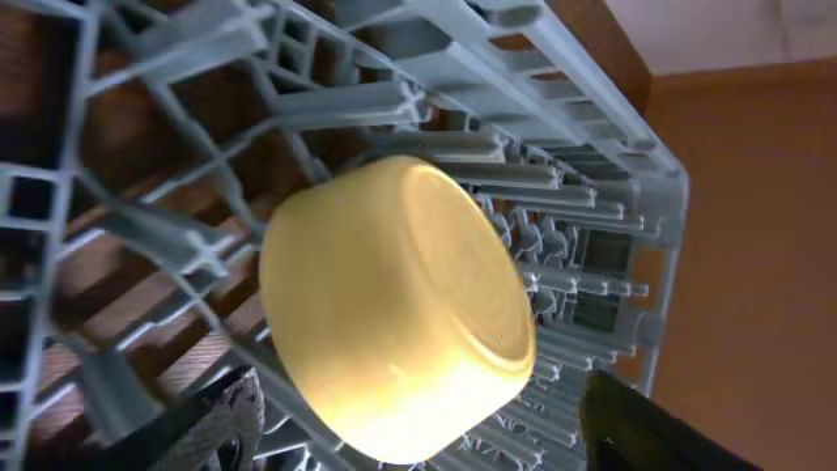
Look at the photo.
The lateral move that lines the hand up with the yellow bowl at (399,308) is 5 mm left.
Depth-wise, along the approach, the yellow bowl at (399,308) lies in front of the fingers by 34 mm.
